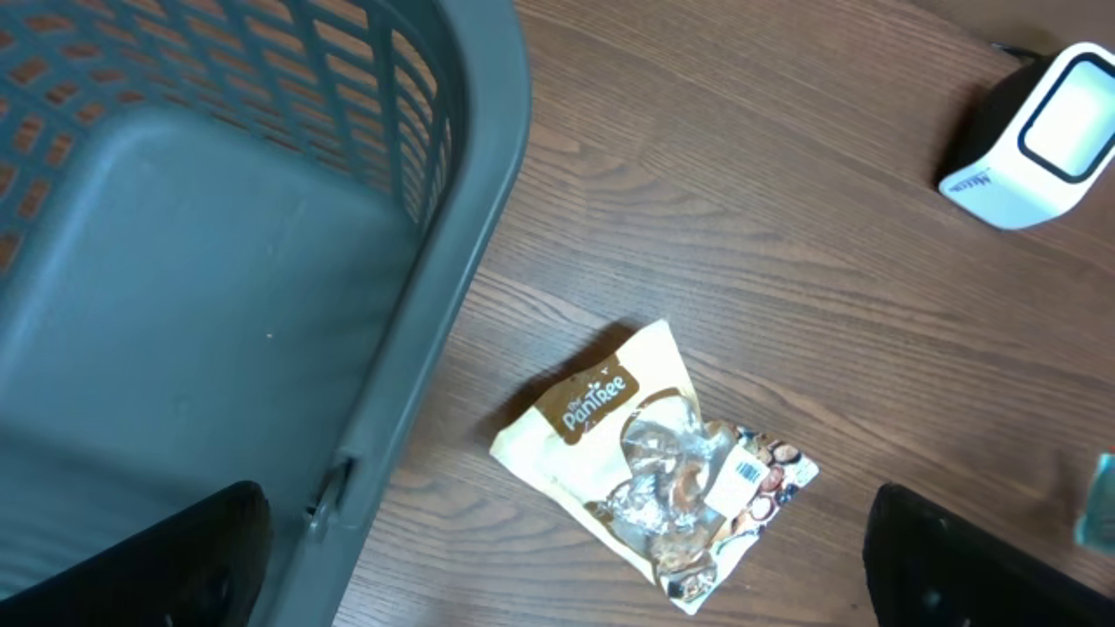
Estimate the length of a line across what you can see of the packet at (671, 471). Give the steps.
Real size ≈ 19.5 cm
Endpoints: (567, 378), (751, 544)
Apparent size = sqrt((751 - 567)^2 + (544 - 378)^2) = 248 px
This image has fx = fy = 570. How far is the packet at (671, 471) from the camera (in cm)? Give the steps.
Depth = focal length * real size / apparent size = 570 * 19.5 / 248 = 44.8 cm
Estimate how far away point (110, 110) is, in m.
0.36
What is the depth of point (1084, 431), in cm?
51.5
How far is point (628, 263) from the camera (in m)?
0.45
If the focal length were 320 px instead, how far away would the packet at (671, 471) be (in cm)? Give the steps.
Depth = focal length * real size / apparent size = 320 * 19.5 / 248 = 25.2 cm
